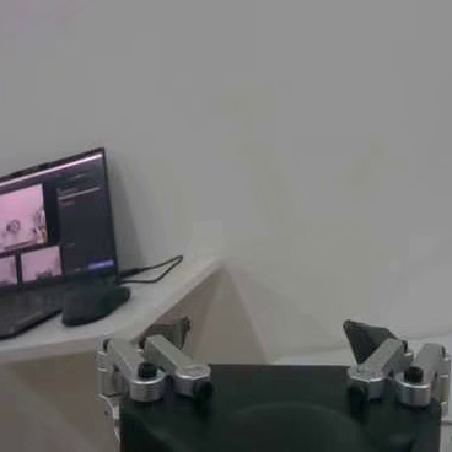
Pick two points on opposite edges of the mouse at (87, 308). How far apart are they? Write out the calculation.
True span ≈ 8.7 cm
Edges: (61, 316), (129, 297)
Span in the image = √((129 - 61)² + (316 - 297)²) = 71 px
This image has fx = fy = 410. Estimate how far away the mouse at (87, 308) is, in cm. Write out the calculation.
Distance from the camera = focal length × true span / span in the image = 410 × 8.7 / 71 = 50.2 cm
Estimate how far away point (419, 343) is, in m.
0.68
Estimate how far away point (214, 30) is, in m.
0.70
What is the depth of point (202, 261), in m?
0.74
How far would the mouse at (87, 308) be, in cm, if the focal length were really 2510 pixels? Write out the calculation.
Distance from the camera = focal length × true span / span in the image = 2510 × 8.7 / 71 = 307.6 cm
